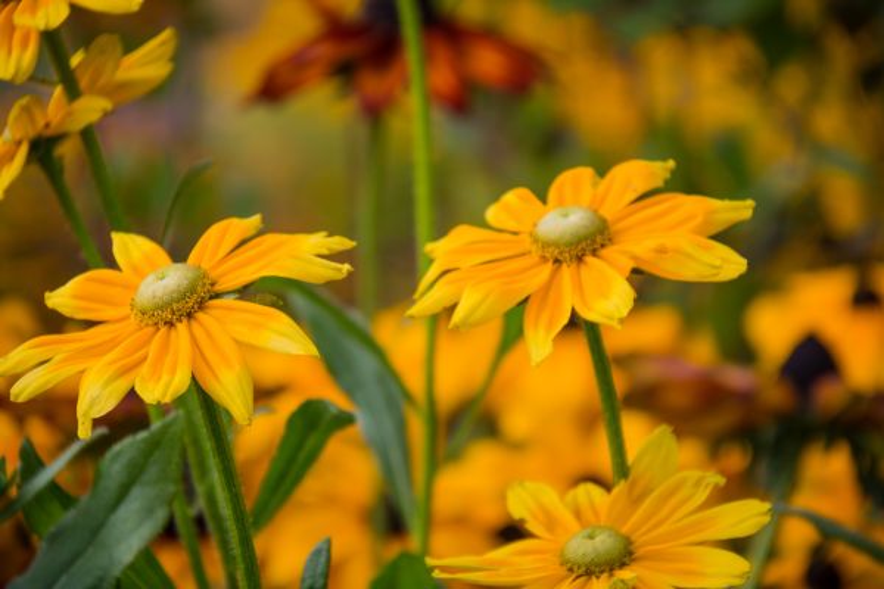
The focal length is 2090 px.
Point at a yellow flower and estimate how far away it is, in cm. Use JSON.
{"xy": [579, 249], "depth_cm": 45.9}
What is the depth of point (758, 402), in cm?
61.1
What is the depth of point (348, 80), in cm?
74.6
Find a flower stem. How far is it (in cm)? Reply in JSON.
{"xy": [87, 131], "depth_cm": 49.7}
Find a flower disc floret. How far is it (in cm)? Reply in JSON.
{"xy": [171, 295], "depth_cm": 44.3}
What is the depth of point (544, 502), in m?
0.474
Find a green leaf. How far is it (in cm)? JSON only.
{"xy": [360, 382], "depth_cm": 59.9}
